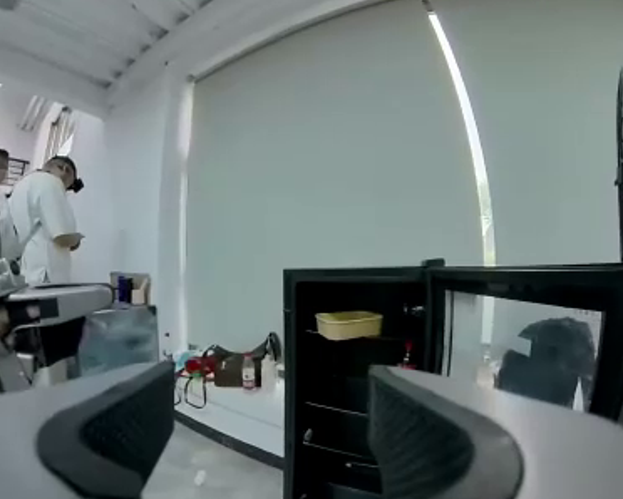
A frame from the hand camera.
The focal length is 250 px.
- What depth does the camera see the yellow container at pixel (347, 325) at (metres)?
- 0.596 m.
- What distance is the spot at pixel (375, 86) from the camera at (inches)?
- 46.1 in.
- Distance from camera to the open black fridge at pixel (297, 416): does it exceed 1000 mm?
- No.
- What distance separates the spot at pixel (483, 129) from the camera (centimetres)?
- 99.4 cm.
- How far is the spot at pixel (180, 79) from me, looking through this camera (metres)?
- 1.603 m.
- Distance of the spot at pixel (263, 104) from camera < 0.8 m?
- No.
